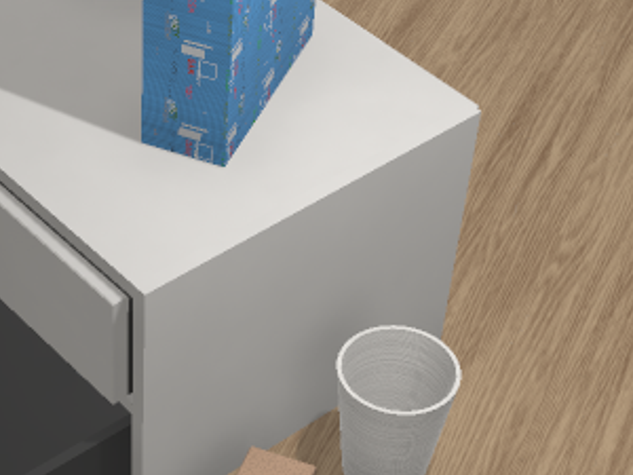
Tell me the distance from the viewpoint to the surface at (442, 32). approximately 65.3 inches
Depth of the surface at (216, 150) from the viewer? approximately 45.3 inches
How far back from the lens is the surface at (176, 338)? approximately 43.8 inches
Distance of the surface at (224, 332) from the lens? approximately 45.2 inches
The surface at (290, 292) is how far from the camera? approximately 46.3 inches
